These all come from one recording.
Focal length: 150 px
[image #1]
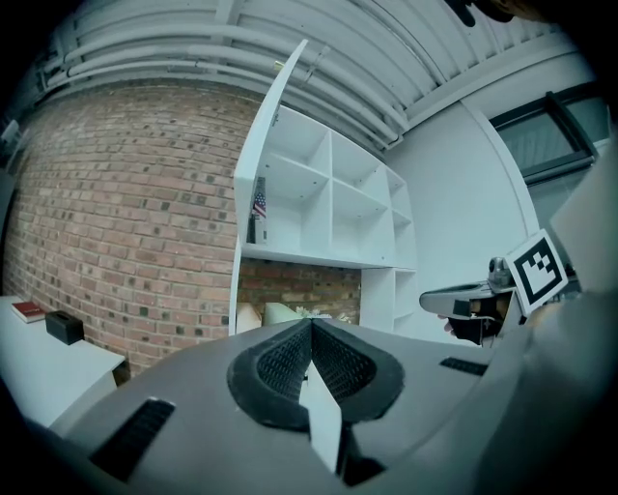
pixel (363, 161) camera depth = 78.1cm.
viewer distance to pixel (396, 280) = 88.9cm.
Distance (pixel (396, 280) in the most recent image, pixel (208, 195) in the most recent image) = 119.6cm.
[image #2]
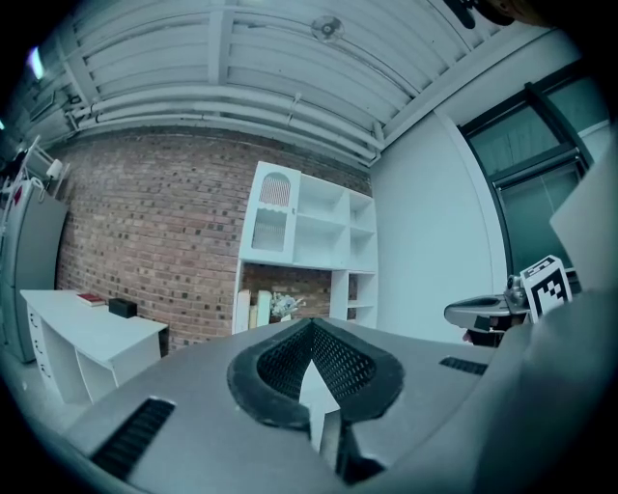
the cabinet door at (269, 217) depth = 83.7cm.
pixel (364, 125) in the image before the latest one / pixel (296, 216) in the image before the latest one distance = 122.1cm.
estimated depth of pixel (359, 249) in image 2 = 126.4cm.
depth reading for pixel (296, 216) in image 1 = 71.5cm.
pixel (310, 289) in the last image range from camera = 117.1cm.
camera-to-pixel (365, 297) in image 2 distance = 111.2cm.
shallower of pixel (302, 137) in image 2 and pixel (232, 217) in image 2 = Pixel (232, 217) in image 2.
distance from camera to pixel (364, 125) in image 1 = 109.9cm.
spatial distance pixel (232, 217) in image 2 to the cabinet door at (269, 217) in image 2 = 41.2cm.
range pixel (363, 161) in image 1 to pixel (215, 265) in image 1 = 97.3cm.
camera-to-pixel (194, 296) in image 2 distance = 83.6cm.
